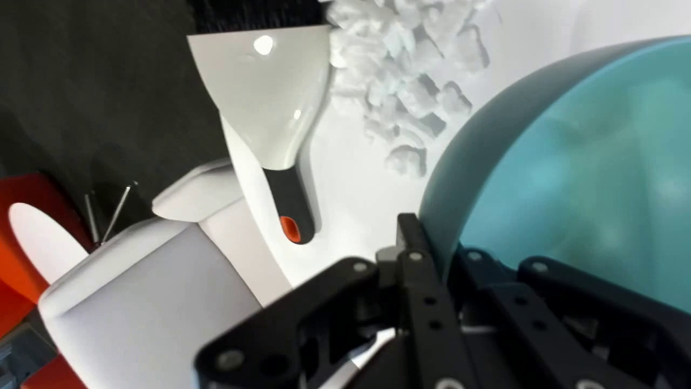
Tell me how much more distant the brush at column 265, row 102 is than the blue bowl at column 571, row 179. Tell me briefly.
Around 0.4 feet, I think.
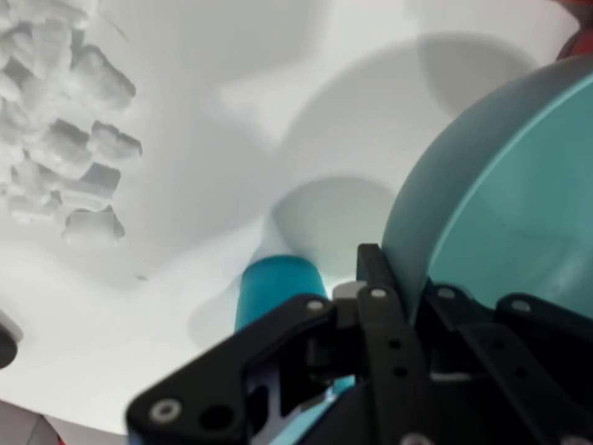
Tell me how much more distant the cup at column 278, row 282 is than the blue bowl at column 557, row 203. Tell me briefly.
Around 0.3 feet, I think.
